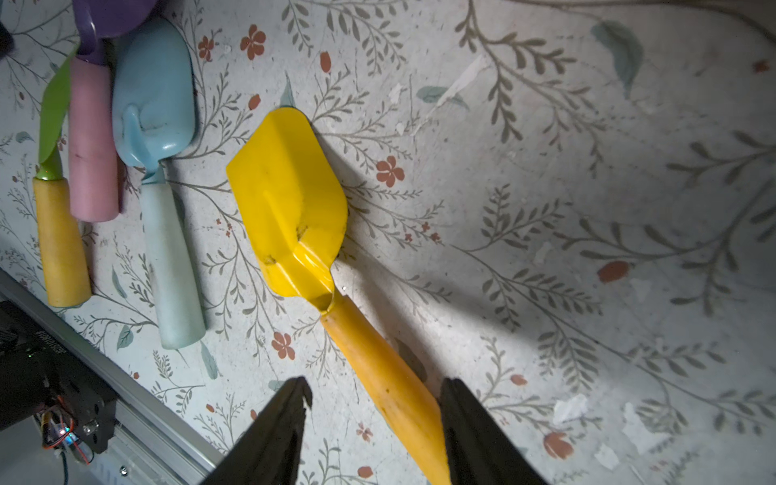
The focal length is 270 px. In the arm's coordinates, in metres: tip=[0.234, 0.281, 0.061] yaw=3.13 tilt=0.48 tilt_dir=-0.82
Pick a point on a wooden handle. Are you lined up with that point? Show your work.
Wooden handle: at (405, 403)
Going straight down, the gripper lands at: (412, 326)
Gap right in the picture ≈ 0.003 m
Gap up in the picture ≈ -0.022 m
Picture right, in the arm's axes = (cos(yaw), sin(yaw)) = (cos(3.13), sin(3.13)) = (-1.000, 0.012)
Picture up, in the arm's axes = (-sin(yaw), cos(yaw)) = (-0.012, -1.000)
Move = gap right · picture right + gap up · picture up = 0.003 · (-1.000, 0.012) + (-0.022) · (-0.012, -1.000) = (-0.003, 0.022) m
Target = tip + move = (0.234, 0.281) + (-0.003, 0.022) = (0.231, 0.303) m
Length of the move = √((-0.003)² + 0.022²) = 0.022 m
Lined up (within 0.02 m)? 0.022 ≥ 0.02, so no
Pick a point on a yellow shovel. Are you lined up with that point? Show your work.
Yellow shovel: at (289, 196)
Going straight down, the gripper lands at: (412, 326)
Gap right in the picture ≈ -0.053 m
Gap up in the picture ≈ 0.064 m
Picture right, in the arm's axes = (cos(yaw), sin(yaw)) = (cos(3.13), sin(3.13)) = (-1.000, 0.012)
Picture up, in the arm's axes = (-sin(yaw), cos(yaw)) = (-0.012, -1.000)
Move = gap right · picture right + gap up · picture up = -0.053 · (-1.000, 0.012) + 0.064 · (-0.012, -1.000) = (0.052, -0.065) m
Target = tip + move = (0.234, 0.281) + (0.052, -0.065) = (0.286, 0.216) m
Length of the move = √(0.052² + (-0.065)²) = 0.083 m
Lined up (within 0.02 m)? 0.083 ≥ 0.02, so no
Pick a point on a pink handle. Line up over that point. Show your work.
Pink handle: at (93, 160)
Going straight down, the gripper lands at: (412, 326)
Gap right in the picture ≈ -0.217 m
Gap up in the picture ≈ 0.087 m
Picture right, in the arm's axes = (cos(yaw), sin(yaw)) = (cos(3.13), sin(3.13)) = (-1.000, 0.012)
Picture up, in the arm's axes = (-sin(yaw), cos(yaw)) = (-0.012, -1.000)
Move = gap right · picture right + gap up · picture up = -0.217 · (-1.000, 0.012) + 0.087 · (-0.012, -1.000) = (0.216, -0.090) m
Target = tip + move = (0.234, 0.281) + (0.216, -0.090) = (0.450, 0.191) m
Length of the move = √(0.216² + (-0.090)²) = 0.234 m
Lined up to begin with (within 0.02 m)? 0.234 ≥ 0.02, so no
